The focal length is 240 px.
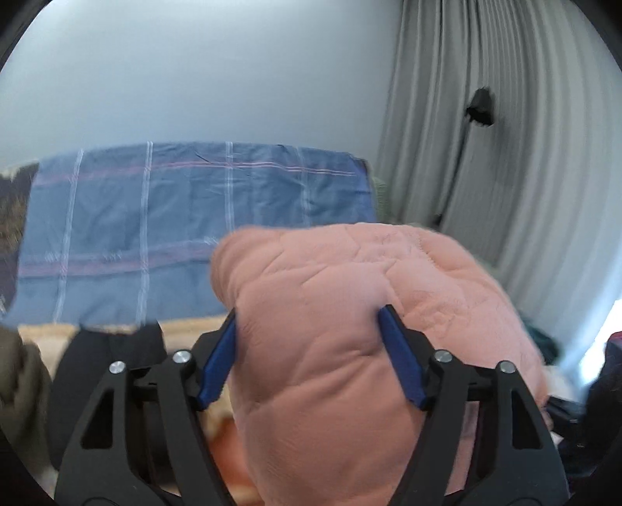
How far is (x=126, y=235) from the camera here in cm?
58.7

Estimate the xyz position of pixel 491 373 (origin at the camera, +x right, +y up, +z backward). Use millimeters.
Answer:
(71, -49, -64)

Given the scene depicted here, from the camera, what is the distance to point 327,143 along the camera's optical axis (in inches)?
45.30

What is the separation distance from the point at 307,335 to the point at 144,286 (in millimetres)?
689

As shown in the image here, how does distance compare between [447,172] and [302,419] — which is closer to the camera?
[302,419]

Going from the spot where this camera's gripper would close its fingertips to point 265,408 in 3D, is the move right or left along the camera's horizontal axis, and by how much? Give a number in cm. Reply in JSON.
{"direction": "left", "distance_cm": 1.9}

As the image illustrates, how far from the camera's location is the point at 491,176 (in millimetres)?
827

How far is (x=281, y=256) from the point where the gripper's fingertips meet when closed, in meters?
0.035

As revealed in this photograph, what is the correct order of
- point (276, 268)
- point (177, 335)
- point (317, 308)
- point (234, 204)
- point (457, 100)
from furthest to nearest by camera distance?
point (457, 100), point (234, 204), point (177, 335), point (276, 268), point (317, 308)

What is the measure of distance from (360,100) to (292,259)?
1.357 metres

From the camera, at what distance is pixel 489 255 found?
896mm

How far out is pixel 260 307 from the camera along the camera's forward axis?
0.364 ft

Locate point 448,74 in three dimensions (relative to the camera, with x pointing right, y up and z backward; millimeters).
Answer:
(752, 944, -879)

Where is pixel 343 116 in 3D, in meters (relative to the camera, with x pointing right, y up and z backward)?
(0.182, 0.712, -1.146)

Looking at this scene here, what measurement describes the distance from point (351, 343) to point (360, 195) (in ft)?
3.345

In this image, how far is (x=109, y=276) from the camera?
0.529 meters

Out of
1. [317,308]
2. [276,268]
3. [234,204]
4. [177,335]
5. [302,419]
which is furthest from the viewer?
[234,204]

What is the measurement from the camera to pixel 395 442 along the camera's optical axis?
6.6cm

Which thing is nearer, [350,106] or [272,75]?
[272,75]

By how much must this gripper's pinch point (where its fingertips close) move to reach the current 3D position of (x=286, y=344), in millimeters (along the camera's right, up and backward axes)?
(-10, -7, 34)

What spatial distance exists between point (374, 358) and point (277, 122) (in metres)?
1.089

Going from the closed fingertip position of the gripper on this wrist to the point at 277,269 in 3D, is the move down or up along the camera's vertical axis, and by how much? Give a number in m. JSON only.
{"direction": "up", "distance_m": 0.023}

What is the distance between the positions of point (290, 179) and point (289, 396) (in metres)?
0.887

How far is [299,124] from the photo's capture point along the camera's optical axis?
1.033m

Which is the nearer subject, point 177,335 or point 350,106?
point 177,335

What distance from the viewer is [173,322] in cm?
45.3

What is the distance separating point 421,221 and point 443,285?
1224 millimetres
